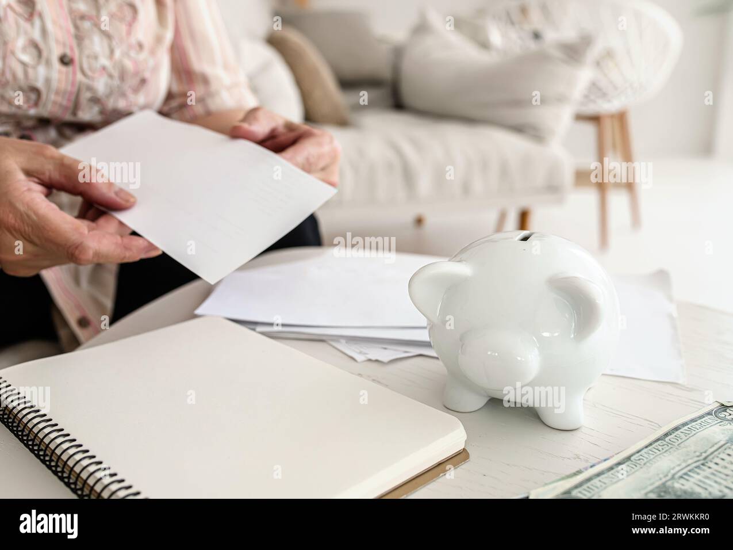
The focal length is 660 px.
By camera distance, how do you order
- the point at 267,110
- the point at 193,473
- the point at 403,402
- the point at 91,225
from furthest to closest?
the point at 267,110 → the point at 91,225 → the point at 403,402 → the point at 193,473

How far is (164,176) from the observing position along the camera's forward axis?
656 millimetres

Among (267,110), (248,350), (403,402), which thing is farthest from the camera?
(267,110)

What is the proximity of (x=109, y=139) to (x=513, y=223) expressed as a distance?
7.10 ft

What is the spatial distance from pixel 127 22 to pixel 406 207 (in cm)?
105

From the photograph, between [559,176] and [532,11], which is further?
[532,11]

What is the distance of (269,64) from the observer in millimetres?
1971

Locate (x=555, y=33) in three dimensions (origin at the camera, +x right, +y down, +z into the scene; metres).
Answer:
(0.80, -1.03, 2.80)

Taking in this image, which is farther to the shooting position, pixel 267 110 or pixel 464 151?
pixel 464 151

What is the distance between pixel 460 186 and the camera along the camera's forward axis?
1.82 metres

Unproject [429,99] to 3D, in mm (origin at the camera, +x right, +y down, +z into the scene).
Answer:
(211, -590, 2214)

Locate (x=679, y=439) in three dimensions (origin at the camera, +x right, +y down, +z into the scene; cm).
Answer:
(19, 10, 40)

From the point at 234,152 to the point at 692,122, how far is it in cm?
388

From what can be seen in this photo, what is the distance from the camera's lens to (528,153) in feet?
6.02

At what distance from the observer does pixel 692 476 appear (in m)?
0.36

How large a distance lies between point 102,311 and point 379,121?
4.76ft

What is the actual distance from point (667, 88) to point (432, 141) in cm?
264

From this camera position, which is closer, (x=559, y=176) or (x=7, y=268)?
(x=7, y=268)

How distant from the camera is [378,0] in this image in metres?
3.80

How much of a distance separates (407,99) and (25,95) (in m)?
1.72

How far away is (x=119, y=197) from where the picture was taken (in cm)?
62

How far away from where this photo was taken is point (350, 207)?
5.79 feet

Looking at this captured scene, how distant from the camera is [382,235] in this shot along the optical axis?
8.36 ft
